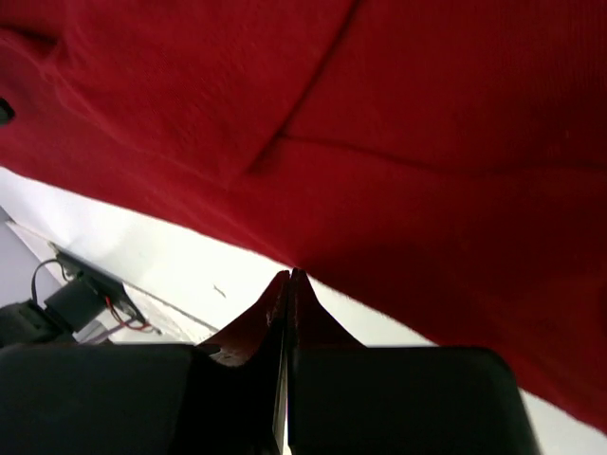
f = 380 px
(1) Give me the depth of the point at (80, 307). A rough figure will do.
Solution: 0.50 metres
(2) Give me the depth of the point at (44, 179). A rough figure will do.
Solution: 0.33 metres
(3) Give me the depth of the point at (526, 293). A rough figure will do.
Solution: 0.10 metres
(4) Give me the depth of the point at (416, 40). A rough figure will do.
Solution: 0.08 metres
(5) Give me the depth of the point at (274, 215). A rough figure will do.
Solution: 0.15 metres
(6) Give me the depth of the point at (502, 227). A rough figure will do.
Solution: 0.10 metres
